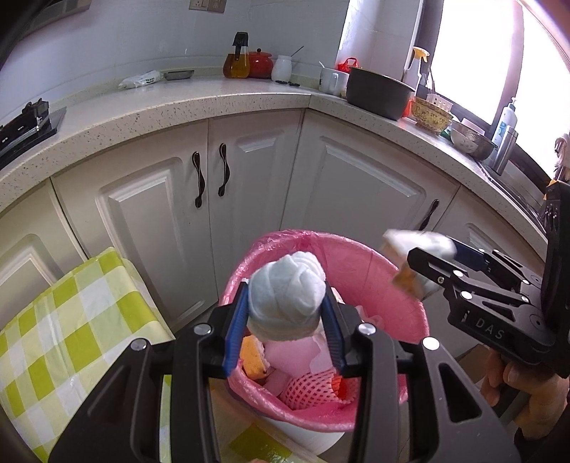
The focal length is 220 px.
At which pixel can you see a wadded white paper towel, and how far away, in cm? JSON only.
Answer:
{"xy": [287, 296], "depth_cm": 10.5}

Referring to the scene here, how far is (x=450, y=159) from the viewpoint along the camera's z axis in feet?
1.111

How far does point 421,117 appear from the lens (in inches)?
20.39

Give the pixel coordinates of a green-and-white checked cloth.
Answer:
[71,321]

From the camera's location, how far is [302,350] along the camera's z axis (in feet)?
0.774

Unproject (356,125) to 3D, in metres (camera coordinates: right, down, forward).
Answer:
(0.175, -0.264, 0.464)

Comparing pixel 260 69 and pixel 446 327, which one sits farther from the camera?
pixel 260 69

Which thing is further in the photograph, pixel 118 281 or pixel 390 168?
pixel 390 168

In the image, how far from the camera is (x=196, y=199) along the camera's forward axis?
435 millimetres

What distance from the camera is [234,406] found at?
0.592 ft

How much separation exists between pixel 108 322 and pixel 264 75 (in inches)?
34.27

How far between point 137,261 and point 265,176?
39.2cm

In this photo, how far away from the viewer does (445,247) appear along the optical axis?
0.521 ft

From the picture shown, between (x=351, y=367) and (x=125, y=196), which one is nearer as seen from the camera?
(x=351, y=367)

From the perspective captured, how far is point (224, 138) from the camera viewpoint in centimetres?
40.3

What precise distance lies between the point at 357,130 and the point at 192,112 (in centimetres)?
37.8

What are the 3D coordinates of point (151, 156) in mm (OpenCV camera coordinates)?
(-216, -127, 296)

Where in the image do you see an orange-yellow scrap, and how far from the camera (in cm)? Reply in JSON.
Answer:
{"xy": [253, 360], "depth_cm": 22.7}

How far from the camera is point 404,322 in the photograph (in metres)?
0.241

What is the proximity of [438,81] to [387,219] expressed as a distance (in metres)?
0.907
